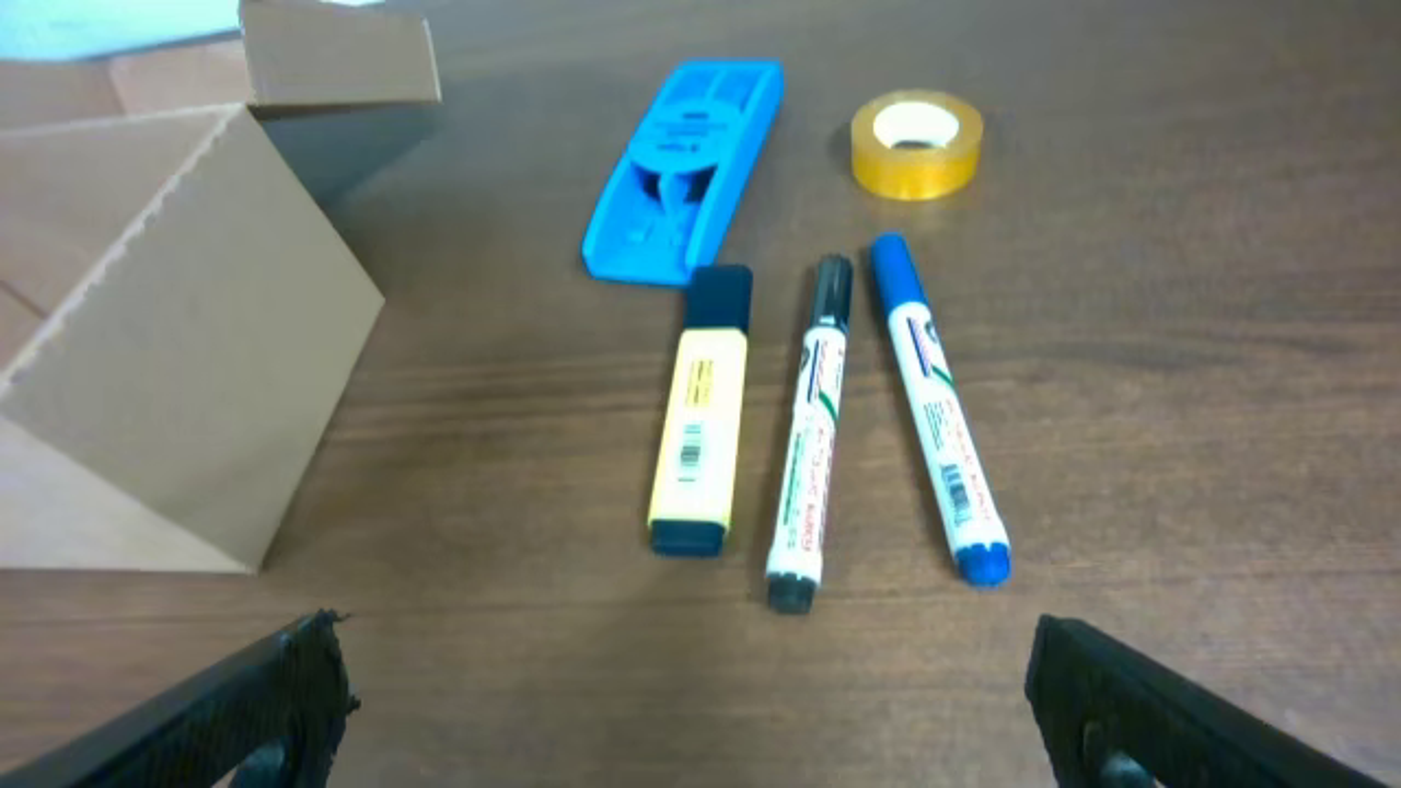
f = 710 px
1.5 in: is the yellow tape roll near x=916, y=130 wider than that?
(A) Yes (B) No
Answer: (A) Yes
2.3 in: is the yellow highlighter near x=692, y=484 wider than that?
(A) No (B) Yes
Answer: (A) No
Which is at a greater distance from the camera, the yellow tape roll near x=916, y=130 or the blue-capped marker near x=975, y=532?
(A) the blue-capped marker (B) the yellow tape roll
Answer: (B) the yellow tape roll
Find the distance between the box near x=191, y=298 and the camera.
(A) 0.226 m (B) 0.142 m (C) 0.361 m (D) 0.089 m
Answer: (A) 0.226 m
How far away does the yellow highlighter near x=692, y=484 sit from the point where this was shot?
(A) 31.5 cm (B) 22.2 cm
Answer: (B) 22.2 cm
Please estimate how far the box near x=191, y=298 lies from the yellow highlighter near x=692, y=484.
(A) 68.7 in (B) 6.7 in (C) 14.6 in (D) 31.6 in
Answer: (B) 6.7 in
